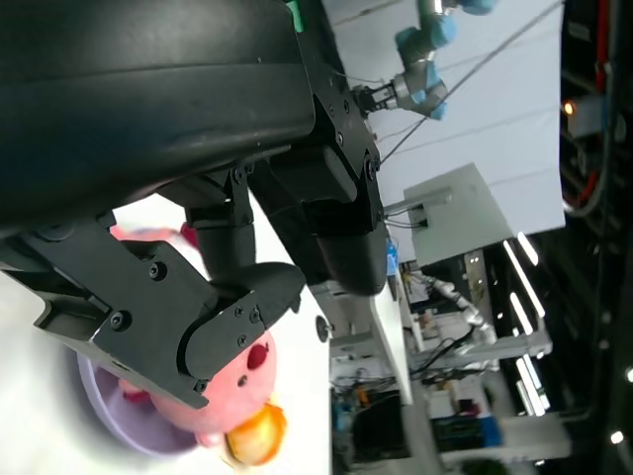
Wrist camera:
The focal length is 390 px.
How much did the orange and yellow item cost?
The photo can't tell its price.
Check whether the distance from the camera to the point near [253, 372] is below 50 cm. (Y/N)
Y
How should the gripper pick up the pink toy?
Close the fingers gently around its body so it isn't squashed or dropped.
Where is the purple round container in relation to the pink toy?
The purple container is under and beside the pink toy, on the white surface.
